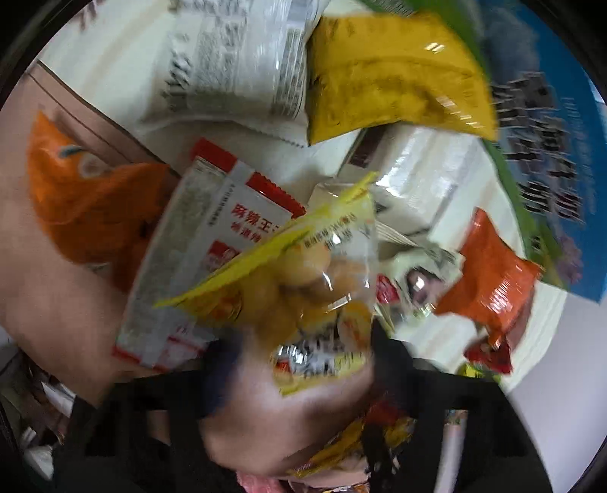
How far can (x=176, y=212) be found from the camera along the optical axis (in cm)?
9.5

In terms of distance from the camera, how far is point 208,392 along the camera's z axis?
0.07 meters

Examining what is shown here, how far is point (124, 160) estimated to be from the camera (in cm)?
8.0

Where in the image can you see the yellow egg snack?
[304,284]

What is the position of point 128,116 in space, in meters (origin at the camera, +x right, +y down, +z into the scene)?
(-0.079, -0.063, 0.070)

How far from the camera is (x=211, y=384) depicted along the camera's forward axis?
68mm

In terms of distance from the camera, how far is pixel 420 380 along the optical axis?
0.06m

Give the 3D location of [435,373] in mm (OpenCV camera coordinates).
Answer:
(44, 39, 61)

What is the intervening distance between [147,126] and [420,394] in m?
0.15

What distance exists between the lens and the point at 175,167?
94 mm

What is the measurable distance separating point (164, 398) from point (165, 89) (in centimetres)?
12.1

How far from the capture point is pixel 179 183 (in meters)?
0.09

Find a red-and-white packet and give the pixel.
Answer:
[213, 235]

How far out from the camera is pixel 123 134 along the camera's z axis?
0.243 feet

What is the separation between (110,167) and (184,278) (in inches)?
2.69
